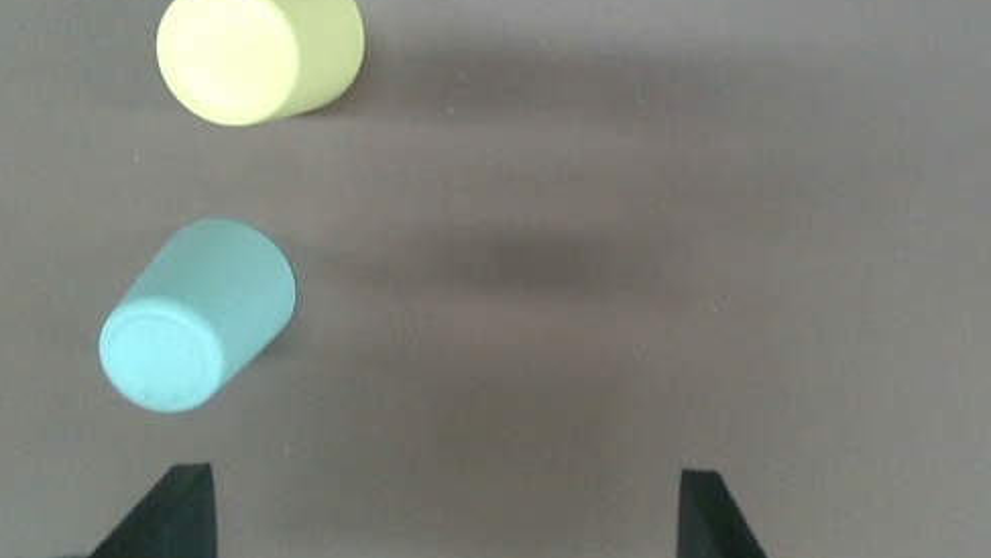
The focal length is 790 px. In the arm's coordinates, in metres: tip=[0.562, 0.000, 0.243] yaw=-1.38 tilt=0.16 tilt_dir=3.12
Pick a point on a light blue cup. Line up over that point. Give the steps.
Light blue cup: at (210, 300)
Spot straight below the gripper: (497, 186)
Offset right in the image ≈ -0.128 m
Offset up in the image ≈ -0.034 m
Image right, in the arm's axes = (cos(yaw), sin(yaw)) = (cos(-1.38), sin(-1.38)) = (0.190, -0.982)
Image up, in the arm's axes = (-sin(yaw), cos(yaw)) = (0.982, 0.190)
Move = offset right × image right + offset up × image up = -0.128 × (0.190, -0.982) + (-0.034) × (0.982, 0.190) = (-0.058, 0.119) m
New position = tip + move = (0.562, 0.000) + (-0.058, 0.119) = (0.504, 0.119) m
Length of the move = √((-0.058)² + 0.119²) = 0.132 m
Lined up before the move (within 0.02 m)? 0.132 ≥ 0.02, so no
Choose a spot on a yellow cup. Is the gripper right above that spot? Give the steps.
Yellow cup: at (261, 43)
Spot straight below the gripper: (497, 186)
Offset right in the image ≈ -0.087 m
Offset up in the image ≈ 0.080 m
Image right, in the arm's axes = (cos(yaw), sin(yaw)) = (cos(-1.38), sin(-1.38)) = (0.190, -0.982)
Image up, in the arm's axes = (-sin(yaw), cos(yaw)) = (0.982, 0.190)
Move = offset right × image right + offset up × image up = -0.087 × (0.190, -0.982) + 0.080 × (0.982, 0.190) = (0.062, 0.101) m
New position = tip + move = (0.562, 0.000) + (0.062, 0.101) = (0.624, 0.101) m
Length of the move = √(0.062² + 0.101²) = 0.119 m
Lined up (within 0.02 m)? 0.119 ≥ 0.02, so no
